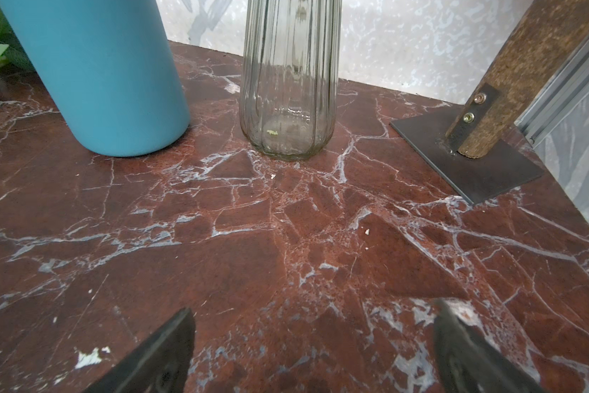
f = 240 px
Along the approach direction, how far is the jar at (x=290, y=7) past the fingertips (cm)? A rough figure will do. Format: JSON

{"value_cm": 14}

The jar at (x=290, y=7): lateral and vertical shift needed to align the TCP (cm)? A rough figure will do. Format: JSON Count right and down as positive.

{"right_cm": -2, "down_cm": -11}

